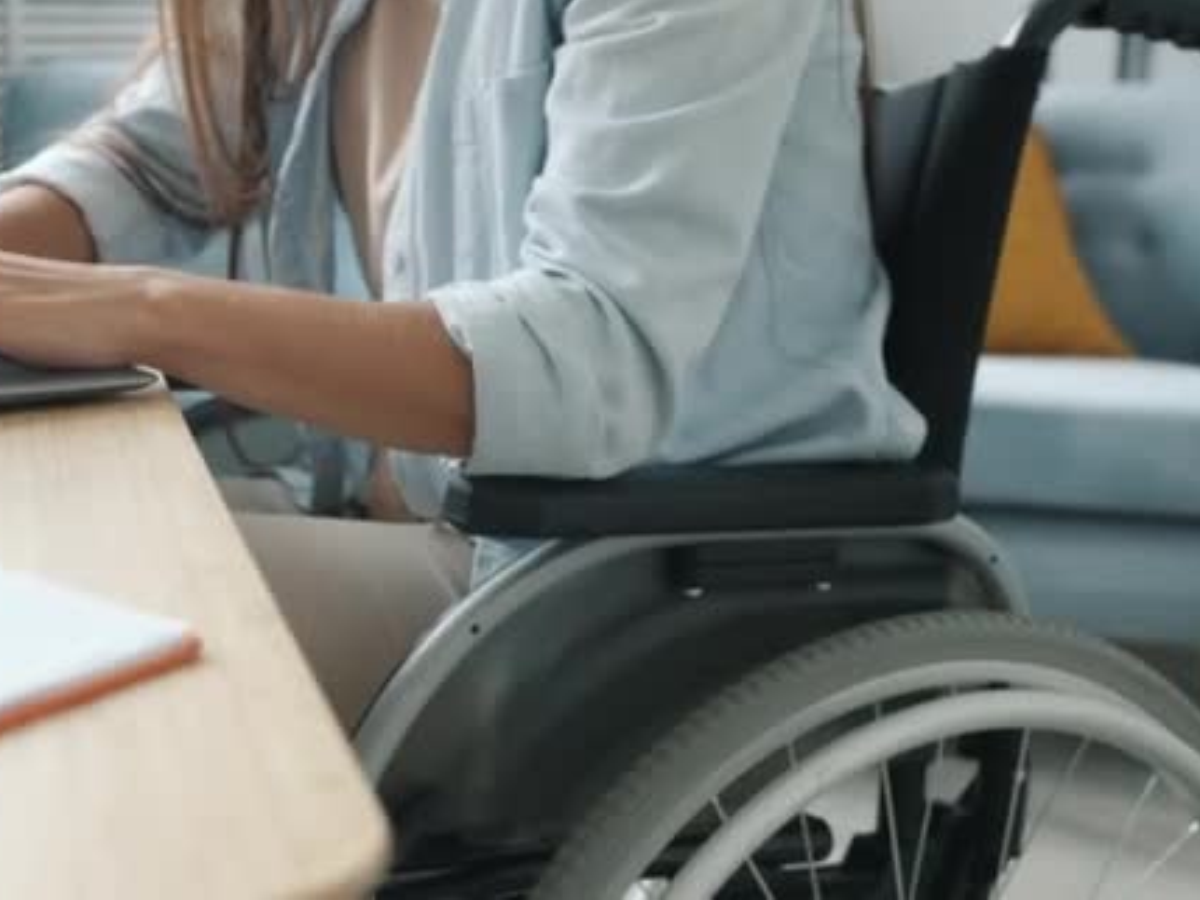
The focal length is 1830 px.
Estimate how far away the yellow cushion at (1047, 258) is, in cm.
243.0
